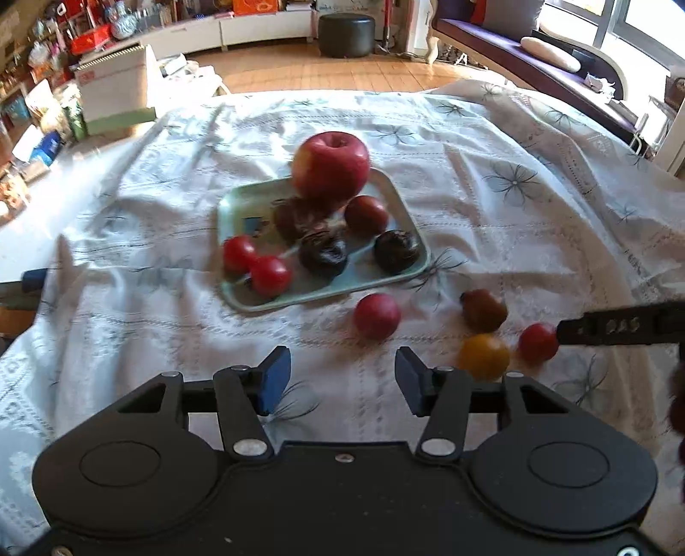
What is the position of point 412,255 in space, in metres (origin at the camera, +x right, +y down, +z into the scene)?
(0.057, -0.020, 0.273)

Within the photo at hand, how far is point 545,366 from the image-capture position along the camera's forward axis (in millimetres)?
220

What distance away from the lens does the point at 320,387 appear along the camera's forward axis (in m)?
0.220

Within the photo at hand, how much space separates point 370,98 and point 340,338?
1.493 feet

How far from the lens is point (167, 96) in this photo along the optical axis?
0.635 meters

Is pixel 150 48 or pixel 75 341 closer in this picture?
pixel 75 341

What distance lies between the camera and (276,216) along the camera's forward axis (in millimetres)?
279

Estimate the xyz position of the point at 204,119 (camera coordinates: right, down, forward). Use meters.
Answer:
(-0.258, -0.289, 0.487)

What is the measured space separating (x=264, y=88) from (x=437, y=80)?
3.333 feet

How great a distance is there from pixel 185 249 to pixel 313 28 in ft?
8.098

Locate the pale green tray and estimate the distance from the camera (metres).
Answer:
(240, 205), 0.310 metres

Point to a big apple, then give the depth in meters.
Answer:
[331,166], 0.263 meters

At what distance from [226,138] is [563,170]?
1.778ft

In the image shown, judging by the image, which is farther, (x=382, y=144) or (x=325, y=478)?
(x=382, y=144)

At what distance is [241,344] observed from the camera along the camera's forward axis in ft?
0.724

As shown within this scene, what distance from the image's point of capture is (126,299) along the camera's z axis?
24.5cm

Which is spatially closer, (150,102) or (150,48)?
(150,48)

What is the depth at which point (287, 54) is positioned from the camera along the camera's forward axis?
180.8cm

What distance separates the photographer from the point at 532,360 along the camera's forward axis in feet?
0.716
